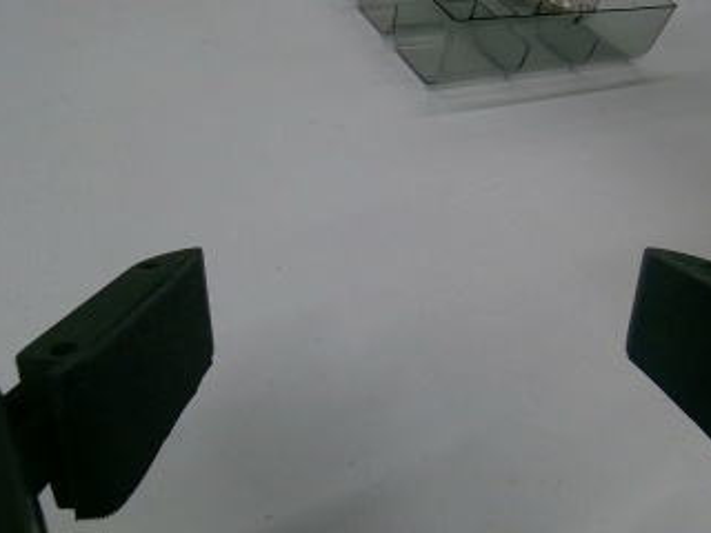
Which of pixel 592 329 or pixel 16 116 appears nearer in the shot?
pixel 592 329

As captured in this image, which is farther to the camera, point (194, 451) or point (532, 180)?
point (532, 180)

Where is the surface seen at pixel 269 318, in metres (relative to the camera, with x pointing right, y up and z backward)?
(-0.030, -0.019, -0.176)

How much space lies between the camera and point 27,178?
0.204 m

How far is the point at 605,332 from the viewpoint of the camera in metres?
0.188

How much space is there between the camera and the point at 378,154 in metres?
0.240

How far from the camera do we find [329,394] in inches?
6.32

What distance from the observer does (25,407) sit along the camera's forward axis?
64mm

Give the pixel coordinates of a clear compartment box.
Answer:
[518,38]

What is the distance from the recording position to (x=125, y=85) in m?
0.250

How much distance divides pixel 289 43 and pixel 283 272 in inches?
6.81

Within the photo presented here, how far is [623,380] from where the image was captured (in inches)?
6.90

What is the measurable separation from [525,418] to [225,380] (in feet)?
0.334

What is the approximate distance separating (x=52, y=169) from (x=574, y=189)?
24.1 centimetres

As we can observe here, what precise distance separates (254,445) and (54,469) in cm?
8.8

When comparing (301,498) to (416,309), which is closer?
(301,498)

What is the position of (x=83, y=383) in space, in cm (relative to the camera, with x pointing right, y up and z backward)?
(-3.5, -1.5, -6.4)

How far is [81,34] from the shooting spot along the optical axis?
0.273 m
